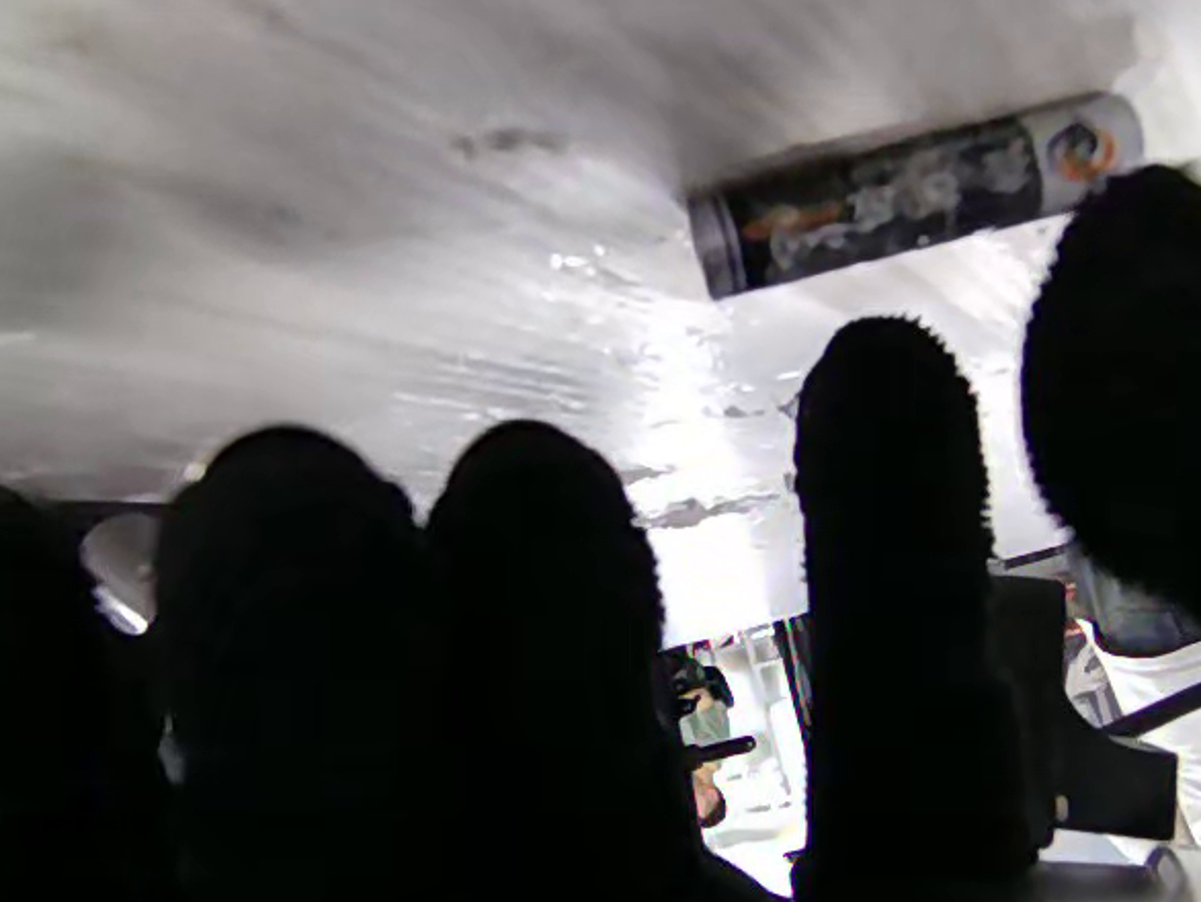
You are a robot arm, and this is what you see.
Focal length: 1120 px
Q: how long is the dark printed wrapper at 917,191 actually, not in the image
Reply in plain English.
A: About 4.3 cm.
Q: To grasp the dark printed wrapper at 917,191, what opening width is needed? Reply in plain English.
A: 1.0 cm, roughly.
Q: how far away is the dark printed wrapper at 917,191 from the camera in this shot
Reply in plain English.
A: Estimated at 10.3 cm.
